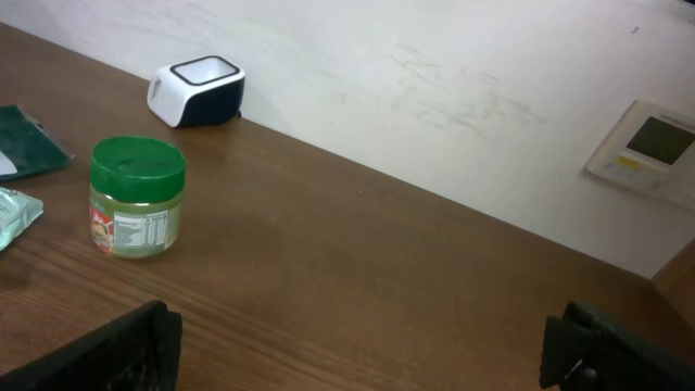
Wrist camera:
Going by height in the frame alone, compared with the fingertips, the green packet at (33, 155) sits higher.
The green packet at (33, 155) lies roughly 40.5 centimeters from the fingertips.
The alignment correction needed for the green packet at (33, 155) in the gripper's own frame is 31.1 centimeters to the left and 3.8 centimeters down.
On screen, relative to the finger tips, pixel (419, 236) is higher.
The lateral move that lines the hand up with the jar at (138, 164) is 15.8 centimeters to the left.
